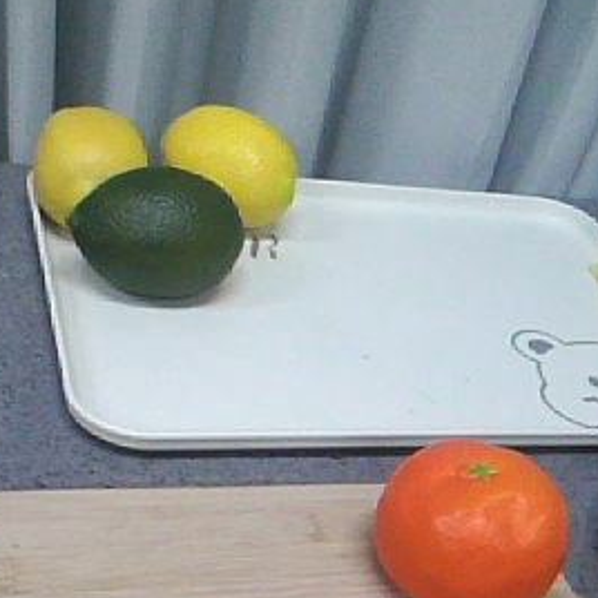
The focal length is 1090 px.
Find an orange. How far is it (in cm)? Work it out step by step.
Location: (474, 521)
Edges: (377, 506), (565, 557)
Size in the image = sqrt((565 - 377)^2 + (557 - 506)^2) = 195 px
Real size: about 7.0 cm
Distance = focal length * real size / size in the image = 1090 * 7.0 / 195 = 39.1 cm
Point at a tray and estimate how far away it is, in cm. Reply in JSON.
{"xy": [400, 315], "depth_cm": 60.9}
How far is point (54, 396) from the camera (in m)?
0.492
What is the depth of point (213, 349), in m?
0.544
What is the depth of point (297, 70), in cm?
68.7
